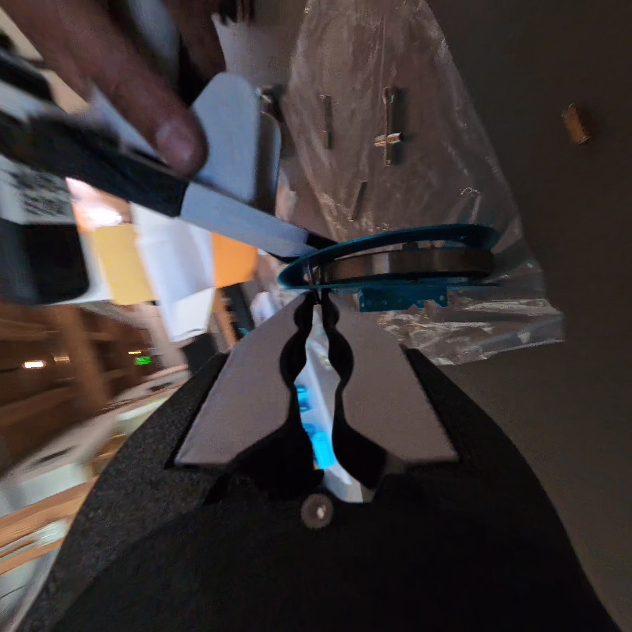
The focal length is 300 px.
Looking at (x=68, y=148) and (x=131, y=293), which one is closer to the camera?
(x=68, y=148)

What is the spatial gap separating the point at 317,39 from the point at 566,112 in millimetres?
219

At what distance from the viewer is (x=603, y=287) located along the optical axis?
5.14 inches

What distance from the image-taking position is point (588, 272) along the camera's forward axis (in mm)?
135

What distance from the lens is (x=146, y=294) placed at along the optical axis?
4.197 feet

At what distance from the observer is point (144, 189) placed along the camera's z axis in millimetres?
115

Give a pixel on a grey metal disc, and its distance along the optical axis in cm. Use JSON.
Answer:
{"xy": [412, 263], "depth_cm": 11.4}

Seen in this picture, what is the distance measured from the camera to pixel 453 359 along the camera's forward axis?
0.717 feet

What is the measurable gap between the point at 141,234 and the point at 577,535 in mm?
1042

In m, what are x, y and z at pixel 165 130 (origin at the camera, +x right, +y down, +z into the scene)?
(-0.057, -0.071, 0.115)

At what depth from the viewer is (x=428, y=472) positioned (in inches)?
2.40

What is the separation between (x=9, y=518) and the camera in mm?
2053

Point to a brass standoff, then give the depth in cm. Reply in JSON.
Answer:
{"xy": [576, 122], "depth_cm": 12.2}

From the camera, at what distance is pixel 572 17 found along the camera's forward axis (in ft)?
0.386

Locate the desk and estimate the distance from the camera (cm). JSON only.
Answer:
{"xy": [598, 425], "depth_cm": 14.6}

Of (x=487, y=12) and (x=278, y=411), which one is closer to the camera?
(x=278, y=411)

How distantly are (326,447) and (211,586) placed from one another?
0.513 meters

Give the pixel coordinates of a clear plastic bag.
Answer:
(370, 83)

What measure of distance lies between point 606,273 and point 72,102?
6358mm

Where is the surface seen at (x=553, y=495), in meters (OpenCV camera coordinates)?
(0.147, 0.111, 0.178)

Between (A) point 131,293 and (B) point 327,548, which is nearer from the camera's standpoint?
(B) point 327,548
